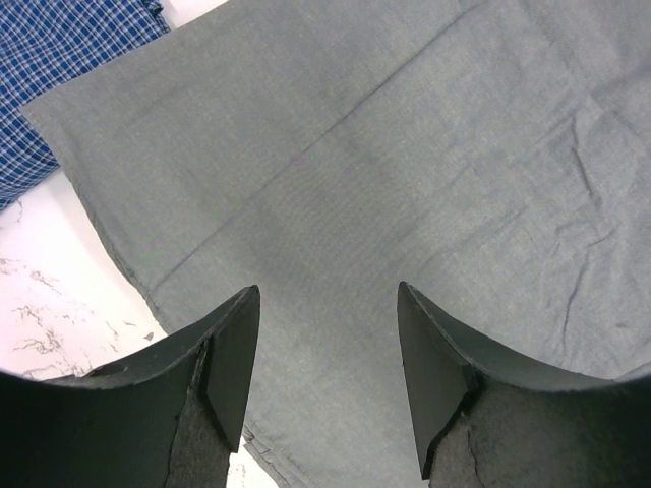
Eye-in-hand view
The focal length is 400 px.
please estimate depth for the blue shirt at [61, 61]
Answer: It's about 22.8 centimeters away.
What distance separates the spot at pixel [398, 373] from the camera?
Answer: The spot at pixel [398, 373] sits about 27.8 centimeters away.
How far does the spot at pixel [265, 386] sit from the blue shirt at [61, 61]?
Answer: Straight line: 24.0 centimeters.
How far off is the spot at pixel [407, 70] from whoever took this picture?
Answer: Somewhere near 25.8 centimeters.
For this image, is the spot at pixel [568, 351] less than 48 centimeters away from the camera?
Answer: yep
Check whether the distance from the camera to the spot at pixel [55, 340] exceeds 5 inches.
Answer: yep
